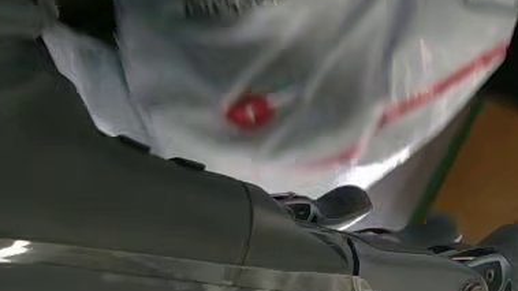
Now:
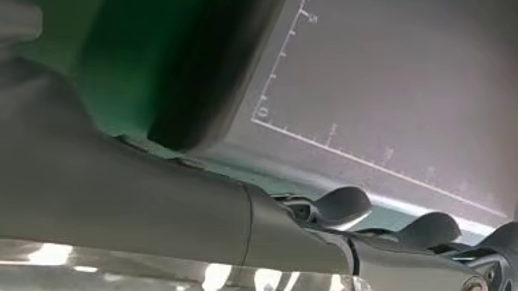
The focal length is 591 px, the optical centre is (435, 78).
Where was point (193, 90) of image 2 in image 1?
out of view
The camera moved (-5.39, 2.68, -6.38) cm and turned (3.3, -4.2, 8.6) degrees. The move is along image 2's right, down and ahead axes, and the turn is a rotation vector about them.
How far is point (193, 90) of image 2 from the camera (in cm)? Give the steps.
Same point in image 1: out of view, so can't triangulate
Estimated depth ≈ 23.6 cm
